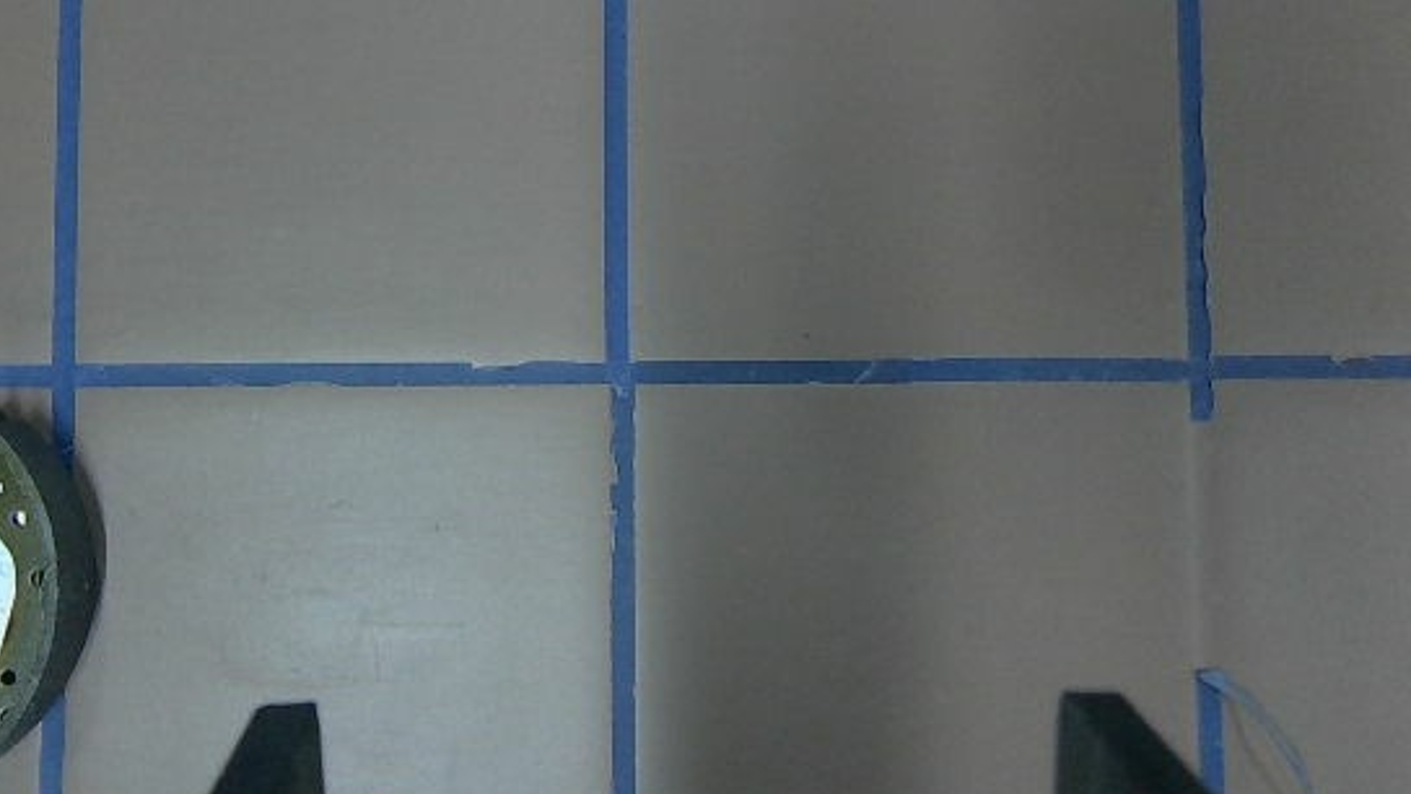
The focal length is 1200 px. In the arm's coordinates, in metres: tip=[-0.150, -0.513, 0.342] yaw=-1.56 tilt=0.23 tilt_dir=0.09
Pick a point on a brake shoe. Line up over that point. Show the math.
Brake shoe: at (9, 598)
Where the gripper would land: (644, 526)
Offset right in the picture ≈ -0.264 m
Offset up in the picture ≈ -0.022 m
Picture right, in the arm's axes = (cos(yaw), sin(yaw)) = (cos(-1.56), sin(-1.56)) = (0.011, -1.000)
Picture up, in the arm's axes = (-sin(yaw), cos(yaw)) = (1.000, 0.011)
Move = offset right × picture right + offset up × picture up = -0.264 × (0.011, -1.000) + (-0.022) × (1.000, 0.011) = (-0.025, 0.264) m
Target = tip + move = (-0.150, -0.513) + (-0.025, 0.264) = (-0.175, -0.249) m
Distance to move = √((-0.025)² + 0.264²) = 0.265 m
Lined up before the move (within 0.02 m)? 0.265 ≥ 0.02, so no
